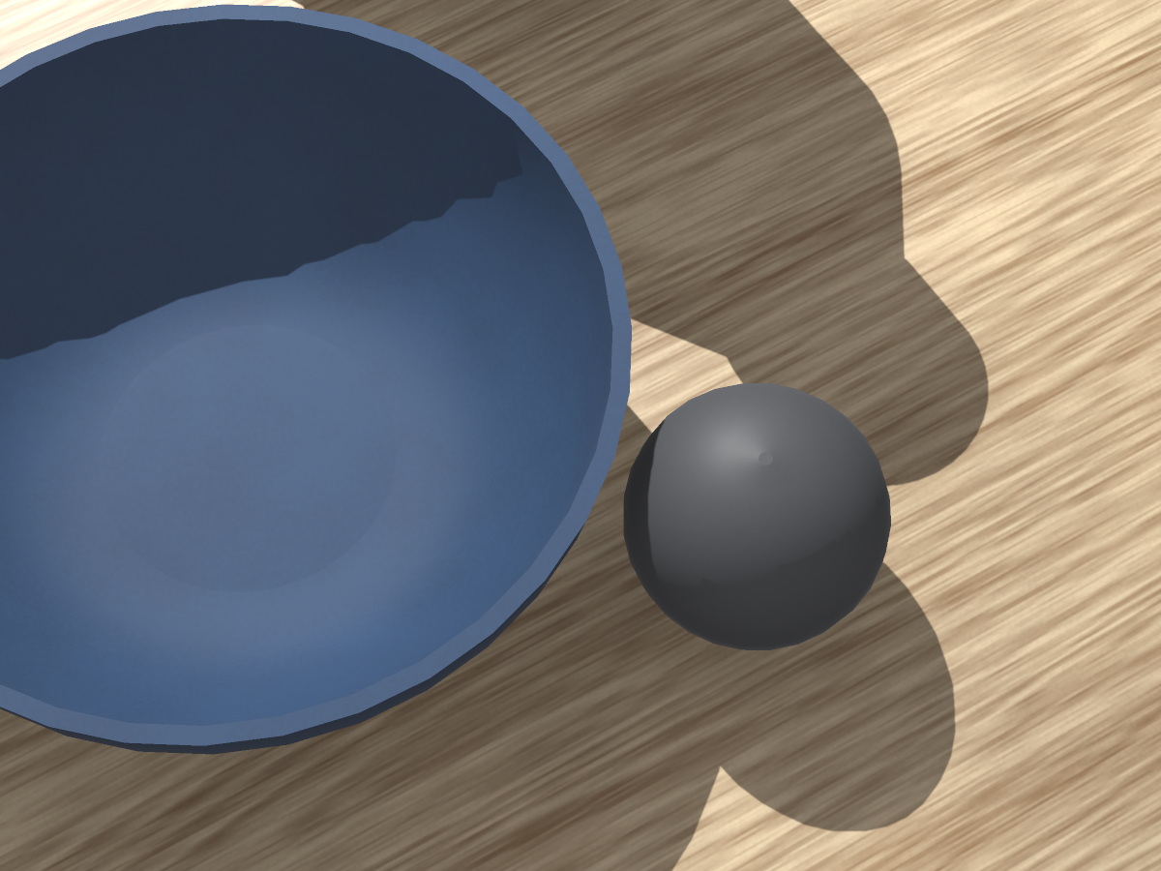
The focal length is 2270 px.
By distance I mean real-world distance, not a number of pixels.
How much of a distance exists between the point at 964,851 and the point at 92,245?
180mm

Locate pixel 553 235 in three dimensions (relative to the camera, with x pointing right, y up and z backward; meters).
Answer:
(-0.004, 0.033, -0.375)

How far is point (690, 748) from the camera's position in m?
0.370

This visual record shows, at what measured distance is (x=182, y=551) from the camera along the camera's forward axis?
1.249 feet

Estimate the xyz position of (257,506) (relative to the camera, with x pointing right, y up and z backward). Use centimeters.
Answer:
(-5.5, -1.2, -38.4)

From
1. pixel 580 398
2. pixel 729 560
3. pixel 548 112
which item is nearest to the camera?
pixel 729 560

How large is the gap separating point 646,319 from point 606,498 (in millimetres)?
36

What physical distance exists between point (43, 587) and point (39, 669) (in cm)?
2.2

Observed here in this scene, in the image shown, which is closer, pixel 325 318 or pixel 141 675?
pixel 141 675

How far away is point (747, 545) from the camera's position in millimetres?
344

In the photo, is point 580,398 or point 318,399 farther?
point 318,399

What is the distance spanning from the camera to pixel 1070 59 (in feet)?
1.408

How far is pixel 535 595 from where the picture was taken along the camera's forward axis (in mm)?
341

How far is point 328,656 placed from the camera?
1.204 ft

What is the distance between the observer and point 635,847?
1.190 feet

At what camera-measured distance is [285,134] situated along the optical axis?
1.299 feet

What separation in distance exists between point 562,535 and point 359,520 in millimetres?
56
